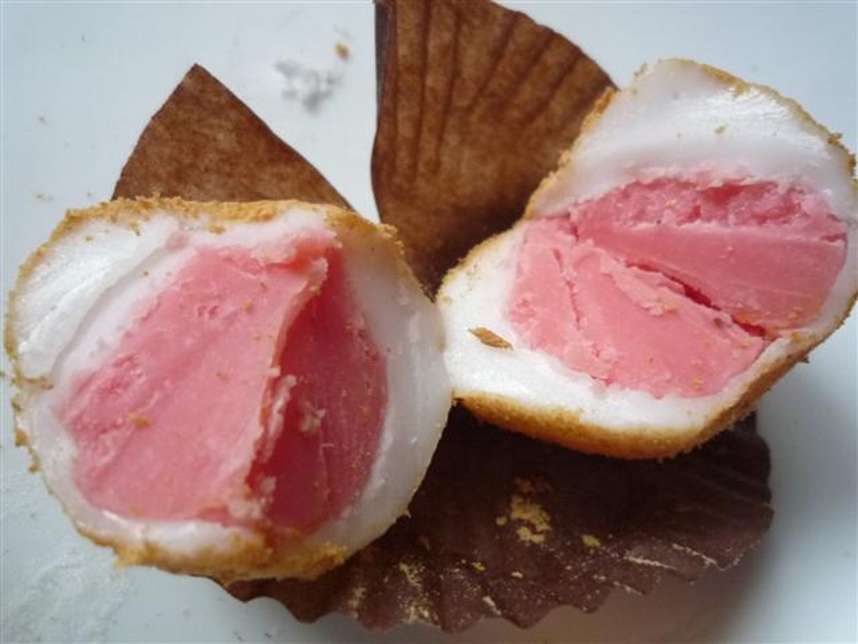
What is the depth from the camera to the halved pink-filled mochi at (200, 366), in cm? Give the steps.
Edges: (12, 397), (449, 397)
Real size across the line of sight ~ 6.3 cm
Size in the image = 449 - 12 = 437 px
Focal length ~ 620 px
Distance from the camera = focal length * real size / size in the image = 620 * 6.3 / 437 = 8.9 cm
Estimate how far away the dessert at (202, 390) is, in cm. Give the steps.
Edges: (10, 398), (452, 398)
Real size across the line of sight ~ 6.4 cm
Size in the image = 452 - 10 = 442 px
Distance from the camera = focal length * real size / size in the image = 620 * 6.4 / 442 = 9.0 cm
